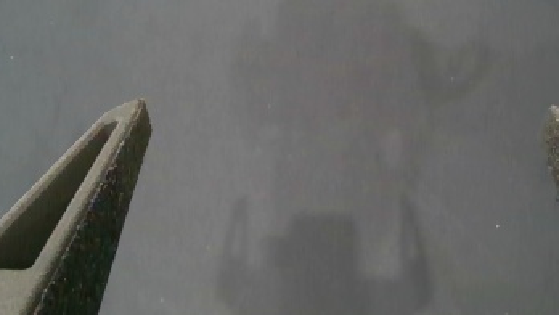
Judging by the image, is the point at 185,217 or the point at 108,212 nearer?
the point at 108,212

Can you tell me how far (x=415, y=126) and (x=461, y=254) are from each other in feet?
0.28

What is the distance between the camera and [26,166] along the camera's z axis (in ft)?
1.16

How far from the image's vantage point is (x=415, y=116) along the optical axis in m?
0.34

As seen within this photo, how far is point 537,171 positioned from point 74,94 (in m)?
0.31

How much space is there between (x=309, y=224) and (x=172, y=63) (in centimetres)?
14.1

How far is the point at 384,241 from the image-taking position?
0.33m

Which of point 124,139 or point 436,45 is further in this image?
point 436,45

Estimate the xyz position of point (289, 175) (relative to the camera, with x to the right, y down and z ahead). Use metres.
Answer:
(0.007, 0.012, 0.340)

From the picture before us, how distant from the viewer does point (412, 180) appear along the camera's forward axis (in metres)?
0.33

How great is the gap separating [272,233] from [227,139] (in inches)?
2.69

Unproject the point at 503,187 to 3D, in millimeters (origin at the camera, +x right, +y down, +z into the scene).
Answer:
(143, 19, 326)

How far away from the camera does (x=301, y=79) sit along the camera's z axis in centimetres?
34.4

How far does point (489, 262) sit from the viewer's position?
32.3cm

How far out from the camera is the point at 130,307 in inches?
13.41

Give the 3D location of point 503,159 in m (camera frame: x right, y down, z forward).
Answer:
(0.144, 0.002, 0.328)

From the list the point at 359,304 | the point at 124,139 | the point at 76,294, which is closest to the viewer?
the point at 76,294

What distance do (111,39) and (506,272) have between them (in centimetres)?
30.0

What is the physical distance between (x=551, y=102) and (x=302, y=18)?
0.564 feet

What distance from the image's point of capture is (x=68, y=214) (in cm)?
8.8

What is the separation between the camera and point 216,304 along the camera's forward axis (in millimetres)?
336

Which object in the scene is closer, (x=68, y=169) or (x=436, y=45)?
(x=68, y=169)

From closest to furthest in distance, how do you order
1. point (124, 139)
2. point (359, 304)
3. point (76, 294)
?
point (76, 294)
point (124, 139)
point (359, 304)
